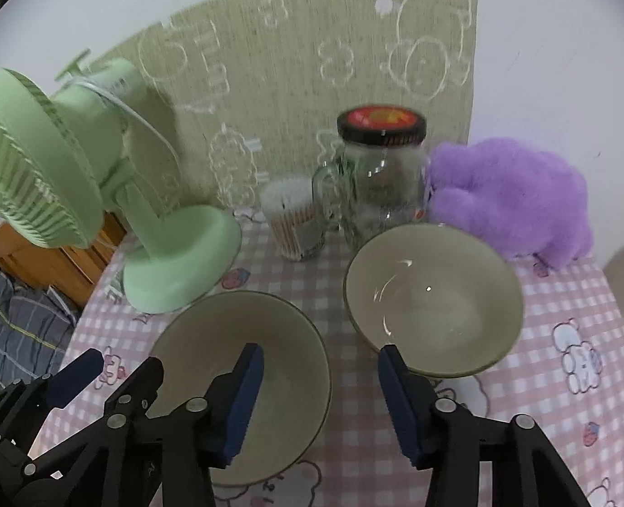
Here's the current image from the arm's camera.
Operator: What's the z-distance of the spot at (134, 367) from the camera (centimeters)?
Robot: 23.2 cm
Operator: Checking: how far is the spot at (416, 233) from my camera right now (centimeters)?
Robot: 21.0 cm
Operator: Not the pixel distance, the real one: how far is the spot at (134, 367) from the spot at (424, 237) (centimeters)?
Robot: 30.5 cm
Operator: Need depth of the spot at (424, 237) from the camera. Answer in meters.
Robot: 0.209 m
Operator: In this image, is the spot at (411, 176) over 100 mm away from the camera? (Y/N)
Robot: Y
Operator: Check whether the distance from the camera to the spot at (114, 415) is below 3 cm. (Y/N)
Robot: N
